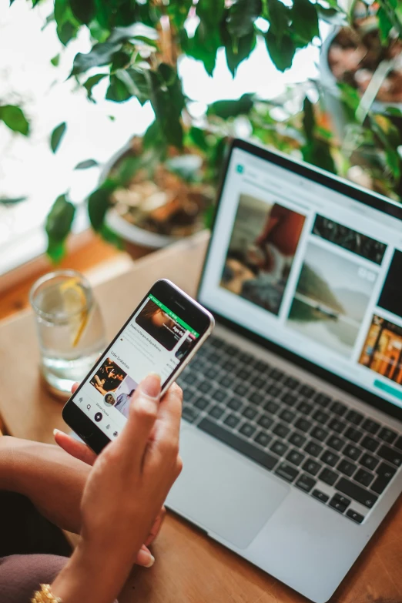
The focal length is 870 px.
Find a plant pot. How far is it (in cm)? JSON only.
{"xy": [138, 230], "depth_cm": 116.3}
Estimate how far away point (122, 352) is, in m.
0.722
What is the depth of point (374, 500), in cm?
74.1
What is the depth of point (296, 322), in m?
0.824
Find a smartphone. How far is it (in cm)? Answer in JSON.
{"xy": [136, 359], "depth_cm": 71.4}
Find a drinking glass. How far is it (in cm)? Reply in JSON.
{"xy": [66, 327], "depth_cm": 80.0}
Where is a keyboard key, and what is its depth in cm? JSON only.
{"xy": [239, 443], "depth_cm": 78.0}
